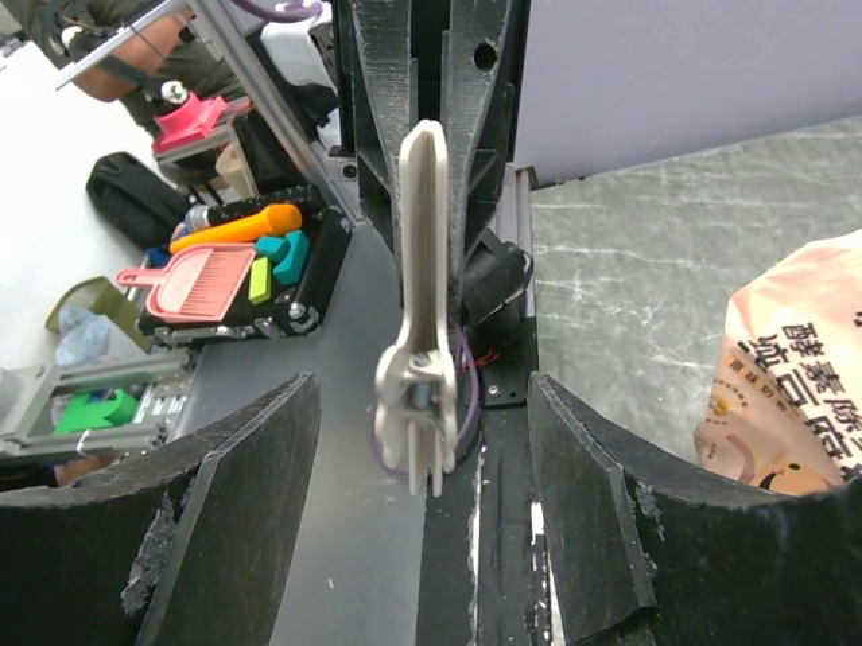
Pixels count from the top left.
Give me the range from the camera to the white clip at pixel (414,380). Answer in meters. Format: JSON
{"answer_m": 0.143}
